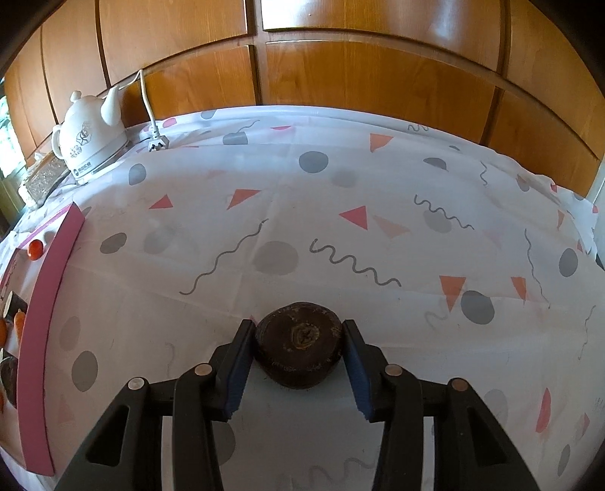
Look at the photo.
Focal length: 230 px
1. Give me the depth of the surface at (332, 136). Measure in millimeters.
about 222 millimeters
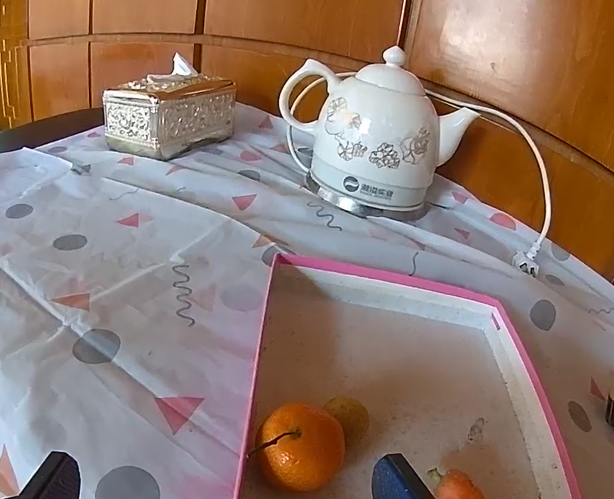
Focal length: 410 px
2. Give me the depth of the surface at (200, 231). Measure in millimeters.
about 356 millimeters
